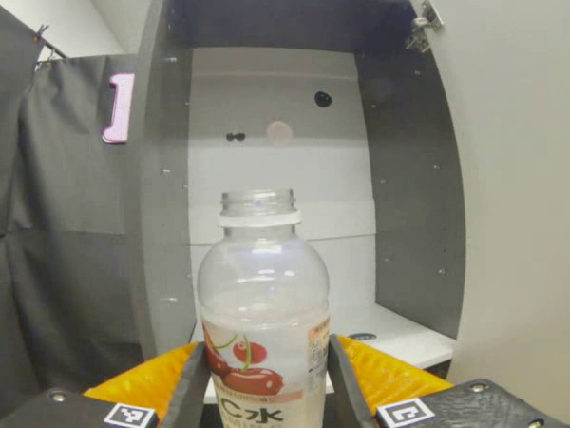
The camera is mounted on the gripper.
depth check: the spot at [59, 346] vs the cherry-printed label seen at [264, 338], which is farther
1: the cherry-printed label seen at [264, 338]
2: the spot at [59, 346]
2
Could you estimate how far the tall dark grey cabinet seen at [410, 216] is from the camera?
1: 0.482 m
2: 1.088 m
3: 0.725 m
1
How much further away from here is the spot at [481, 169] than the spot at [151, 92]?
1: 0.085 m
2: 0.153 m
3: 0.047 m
3
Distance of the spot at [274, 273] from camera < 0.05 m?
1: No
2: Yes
1
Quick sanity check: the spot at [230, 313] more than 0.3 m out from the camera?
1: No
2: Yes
1
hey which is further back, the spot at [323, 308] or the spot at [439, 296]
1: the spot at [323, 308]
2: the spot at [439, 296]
2
